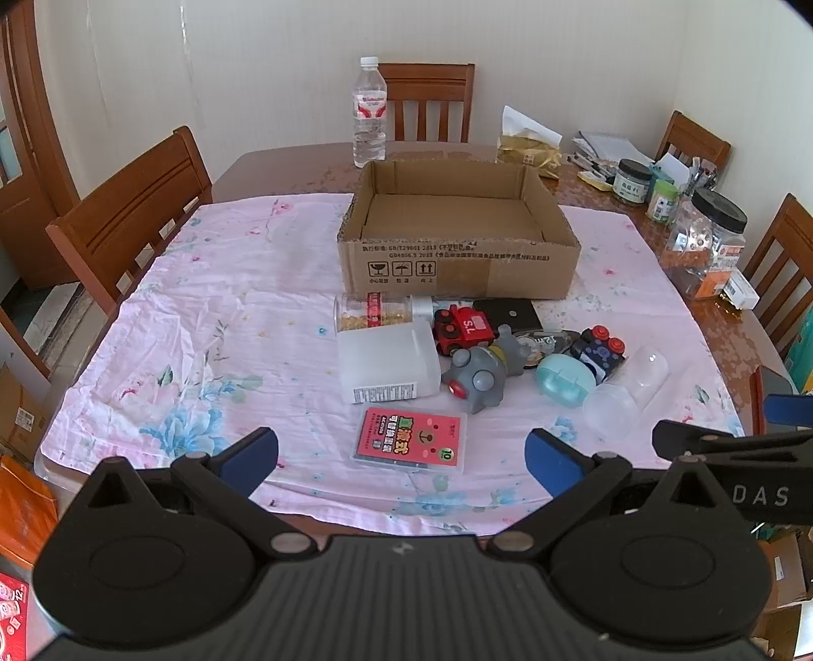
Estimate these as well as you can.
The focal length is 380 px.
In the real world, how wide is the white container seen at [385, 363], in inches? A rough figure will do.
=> Probably around 3 in.
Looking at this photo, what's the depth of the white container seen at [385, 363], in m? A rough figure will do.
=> Estimated at 0.31 m.
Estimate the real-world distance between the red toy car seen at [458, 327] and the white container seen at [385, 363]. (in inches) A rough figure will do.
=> The distance is about 3 in.
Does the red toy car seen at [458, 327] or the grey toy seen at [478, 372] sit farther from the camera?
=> The red toy car is further.
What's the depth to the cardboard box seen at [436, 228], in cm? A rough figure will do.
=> The cardboard box seen at [436, 228] sits about 49 cm away.
